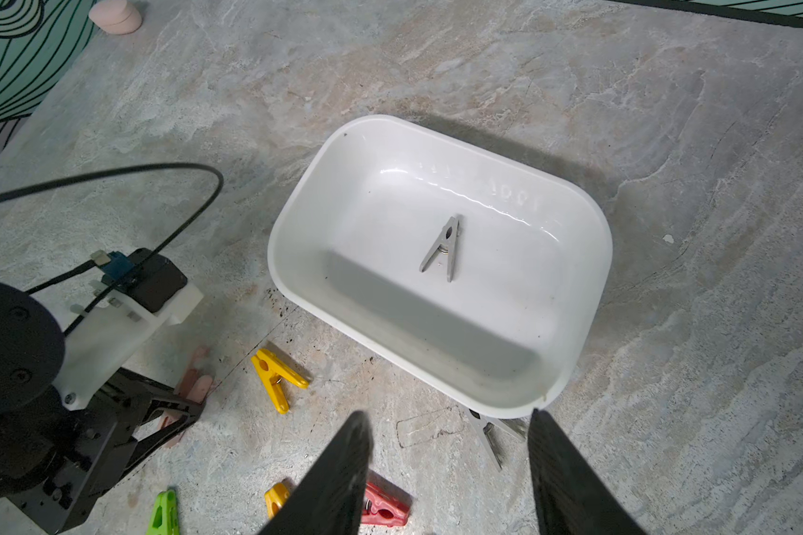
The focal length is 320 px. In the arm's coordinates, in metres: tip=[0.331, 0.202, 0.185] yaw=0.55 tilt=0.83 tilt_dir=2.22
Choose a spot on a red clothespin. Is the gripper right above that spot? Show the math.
Red clothespin: at (384, 512)
Spot straight below the gripper: (462, 401)
Gap right in the picture: about -0.064 m
Gap up in the picture: about -0.077 m
Picture right, in the arm's axes = (cos(yaw), sin(yaw)) = (cos(0.55), sin(0.55)) = (0.853, 0.523)
Picture up, in the arm's axes = (-sin(yaw), cos(yaw)) = (-0.523, 0.853)
Move = gap right * picture right + gap up * picture up = -0.064 * (0.853, 0.523) + (-0.077) * (-0.523, 0.853) = (-0.014, -0.099) m
Goal = tip + move = (0.331, 0.202) + (-0.014, -0.099) = (0.317, 0.103) m
Length of the move = sqrt((-0.014)^2 + (-0.099)^2) = 0.100 m
Lined up (within 0.02 m)? 0.100 >= 0.02, so no
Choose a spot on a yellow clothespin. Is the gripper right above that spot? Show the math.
Yellow clothespin: at (271, 368)
Spot straight below the gripper: (462, 401)
Gap right in the picture: about -0.169 m
Gap up in the picture: about 0.018 m
Picture right, in the arm's axes = (cos(yaw), sin(yaw)) = (cos(0.55), sin(0.55)) = (0.853, 0.523)
Picture up, in the arm's axes = (-sin(yaw), cos(yaw)) = (-0.523, 0.853)
Move = gap right * picture right + gap up * picture up = -0.169 * (0.853, 0.523) + 0.018 * (-0.523, 0.853) = (-0.154, -0.073) m
Goal = tip + move = (0.331, 0.202) + (-0.154, -0.073) = (0.177, 0.129) m
Length of the move = sqrt((-0.154)^2 + (-0.073)^2) = 0.170 m
Lined up (within 0.02 m)? 0.170 >= 0.02, so no
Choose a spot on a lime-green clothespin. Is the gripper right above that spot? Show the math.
Lime-green clothespin: at (166, 502)
Spot straight below the gripper: (462, 401)
Gap right in the picture: about -0.242 m
Gap up in the picture: about -0.078 m
Picture right, in the arm's axes = (cos(yaw), sin(yaw)) = (cos(0.55), sin(0.55)) = (0.853, 0.523)
Picture up, in the arm's axes = (-sin(yaw), cos(yaw)) = (-0.523, 0.853)
Move = gap right * picture right + gap up * picture up = -0.242 * (0.853, 0.523) + (-0.078) * (-0.523, 0.853) = (-0.166, -0.193) m
Goal = tip + move = (0.331, 0.202) + (-0.166, -0.193) = (0.165, 0.009) m
Length of the move = sqrt((-0.166)^2 + (-0.193)^2) = 0.255 m
Lined up (within 0.02 m)? 0.255 >= 0.02, so no
